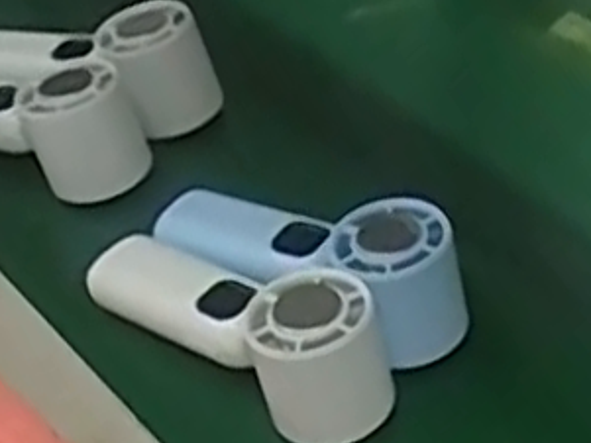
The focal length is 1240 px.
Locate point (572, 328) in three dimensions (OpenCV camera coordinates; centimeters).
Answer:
(14.0, 5.4, 61.7)

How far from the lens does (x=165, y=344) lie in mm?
555

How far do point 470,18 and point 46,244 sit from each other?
47.3cm

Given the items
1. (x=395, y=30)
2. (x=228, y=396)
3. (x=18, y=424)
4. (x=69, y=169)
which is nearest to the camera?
(x=18, y=424)

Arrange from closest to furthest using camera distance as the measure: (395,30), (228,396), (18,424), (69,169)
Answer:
(18,424)
(228,396)
(69,169)
(395,30)

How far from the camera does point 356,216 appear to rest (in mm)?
542

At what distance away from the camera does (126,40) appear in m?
0.661

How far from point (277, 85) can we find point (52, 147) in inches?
5.12

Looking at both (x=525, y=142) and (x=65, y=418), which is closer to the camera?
(x=65, y=418)

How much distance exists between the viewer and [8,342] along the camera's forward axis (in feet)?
1.917

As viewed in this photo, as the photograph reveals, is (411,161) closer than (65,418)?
No

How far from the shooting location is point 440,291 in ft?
1.725

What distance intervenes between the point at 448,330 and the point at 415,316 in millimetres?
21

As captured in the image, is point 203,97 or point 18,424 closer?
point 18,424

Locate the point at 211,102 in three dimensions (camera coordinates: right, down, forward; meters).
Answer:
(-0.045, -0.065, 0.690)

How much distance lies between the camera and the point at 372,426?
51.0 cm

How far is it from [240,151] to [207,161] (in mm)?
19

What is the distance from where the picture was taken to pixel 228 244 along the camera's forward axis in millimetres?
581

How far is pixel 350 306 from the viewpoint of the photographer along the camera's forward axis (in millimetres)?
498

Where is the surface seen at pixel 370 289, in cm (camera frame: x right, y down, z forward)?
(3.1, 2.8, 51.1)

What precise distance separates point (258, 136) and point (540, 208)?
0.527ft

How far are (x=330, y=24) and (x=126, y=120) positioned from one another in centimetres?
50.7

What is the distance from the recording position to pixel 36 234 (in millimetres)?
664
